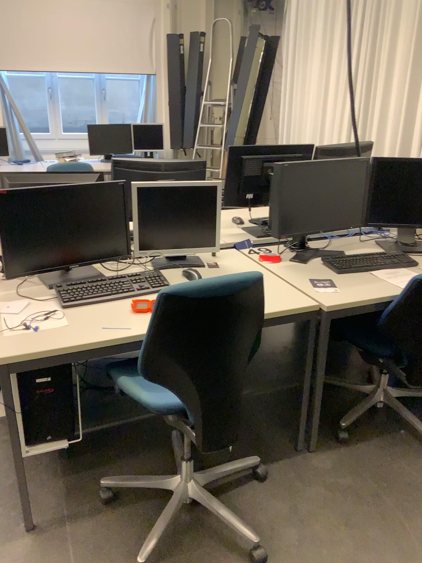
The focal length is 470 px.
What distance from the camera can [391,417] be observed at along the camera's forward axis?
2.33 meters

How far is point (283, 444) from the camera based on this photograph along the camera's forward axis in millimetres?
2158

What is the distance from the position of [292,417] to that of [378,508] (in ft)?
1.97

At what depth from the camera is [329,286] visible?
206 centimetres

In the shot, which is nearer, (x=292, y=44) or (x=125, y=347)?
(x=125, y=347)

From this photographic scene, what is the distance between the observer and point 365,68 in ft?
11.2

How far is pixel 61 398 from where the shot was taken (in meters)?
1.86

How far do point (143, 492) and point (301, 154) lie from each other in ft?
6.75

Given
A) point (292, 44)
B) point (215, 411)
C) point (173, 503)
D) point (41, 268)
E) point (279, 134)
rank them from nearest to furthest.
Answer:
point (215, 411)
point (173, 503)
point (41, 268)
point (292, 44)
point (279, 134)

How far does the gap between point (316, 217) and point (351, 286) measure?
18.7 inches

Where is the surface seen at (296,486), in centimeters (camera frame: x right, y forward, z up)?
(36, 193, -87)

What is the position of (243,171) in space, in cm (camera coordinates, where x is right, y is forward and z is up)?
(20, 279, 62)

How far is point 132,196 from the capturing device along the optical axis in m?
2.12

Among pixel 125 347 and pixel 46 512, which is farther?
pixel 46 512

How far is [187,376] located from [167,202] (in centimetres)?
102

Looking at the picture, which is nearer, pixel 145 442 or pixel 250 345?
pixel 250 345

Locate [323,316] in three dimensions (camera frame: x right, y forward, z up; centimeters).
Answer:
(46, 191, -17)

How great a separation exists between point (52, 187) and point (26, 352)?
0.79 meters

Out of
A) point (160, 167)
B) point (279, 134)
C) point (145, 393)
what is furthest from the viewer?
point (279, 134)

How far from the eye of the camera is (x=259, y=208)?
3.00 meters

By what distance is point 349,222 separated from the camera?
2500 mm

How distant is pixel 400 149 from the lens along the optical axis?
10.5ft

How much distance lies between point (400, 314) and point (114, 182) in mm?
1372
